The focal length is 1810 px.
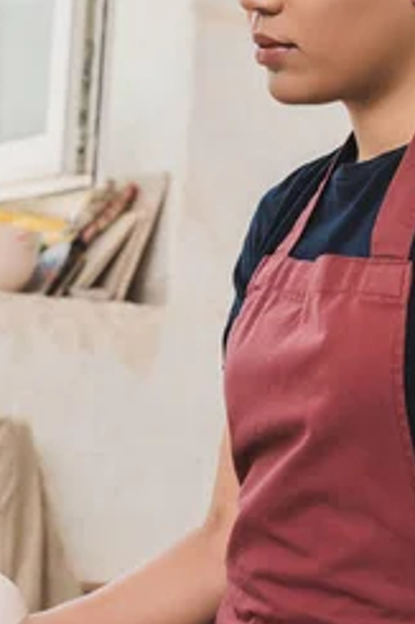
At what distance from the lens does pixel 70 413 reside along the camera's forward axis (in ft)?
9.60

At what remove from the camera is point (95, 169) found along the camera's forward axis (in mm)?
3044

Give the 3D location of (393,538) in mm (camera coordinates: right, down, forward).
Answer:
(129, 158, 1261)

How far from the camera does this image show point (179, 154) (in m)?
3.01

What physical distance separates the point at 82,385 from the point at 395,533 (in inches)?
67.3

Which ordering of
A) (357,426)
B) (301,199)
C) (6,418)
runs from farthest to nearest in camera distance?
(6,418), (301,199), (357,426)

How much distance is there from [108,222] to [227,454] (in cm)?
159

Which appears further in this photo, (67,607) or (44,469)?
(44,469)

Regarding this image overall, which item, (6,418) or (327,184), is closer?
(327,184)

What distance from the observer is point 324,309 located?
131 centimetres

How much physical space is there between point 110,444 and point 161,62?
0.66 m

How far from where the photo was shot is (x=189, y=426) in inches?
118

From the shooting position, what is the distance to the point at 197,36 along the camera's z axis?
3.00 m

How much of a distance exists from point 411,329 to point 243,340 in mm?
205

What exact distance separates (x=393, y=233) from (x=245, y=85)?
5.84ft

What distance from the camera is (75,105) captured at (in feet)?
9.93

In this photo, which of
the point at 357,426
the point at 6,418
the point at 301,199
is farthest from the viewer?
the point at 6,418

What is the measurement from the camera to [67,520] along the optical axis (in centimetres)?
292

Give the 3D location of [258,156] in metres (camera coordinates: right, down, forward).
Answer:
(0.09, -0.26, 3.05)

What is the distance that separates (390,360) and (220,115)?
180 centimetres

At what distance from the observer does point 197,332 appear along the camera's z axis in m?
3.00

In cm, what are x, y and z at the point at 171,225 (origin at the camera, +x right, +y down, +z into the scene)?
(-6, -14, 300)
